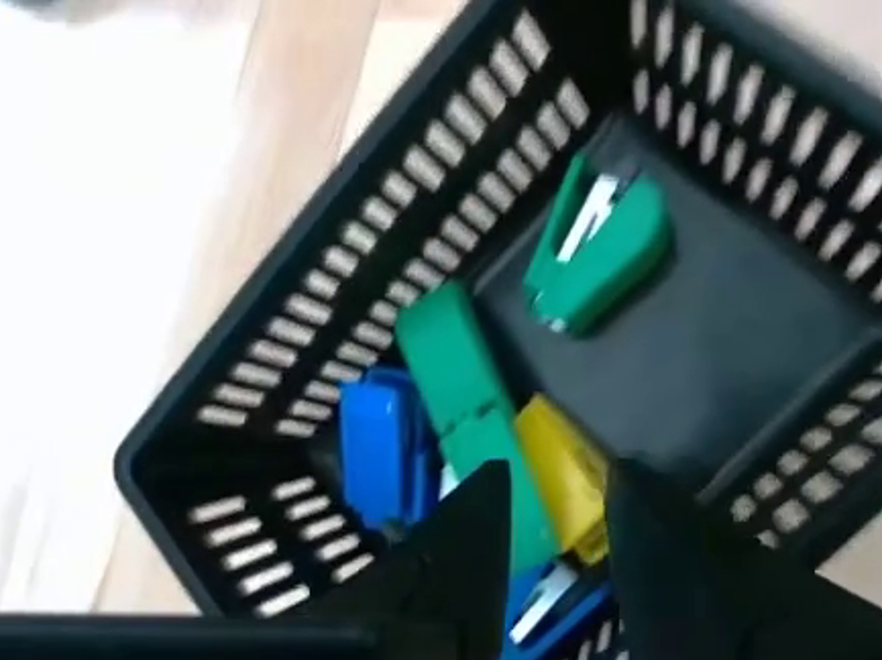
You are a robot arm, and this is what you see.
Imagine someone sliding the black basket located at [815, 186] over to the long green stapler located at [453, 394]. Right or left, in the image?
left
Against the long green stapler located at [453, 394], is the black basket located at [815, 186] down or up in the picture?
up
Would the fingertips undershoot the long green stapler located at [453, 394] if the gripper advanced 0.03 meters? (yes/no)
yes
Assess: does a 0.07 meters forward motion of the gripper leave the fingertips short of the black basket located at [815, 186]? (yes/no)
no
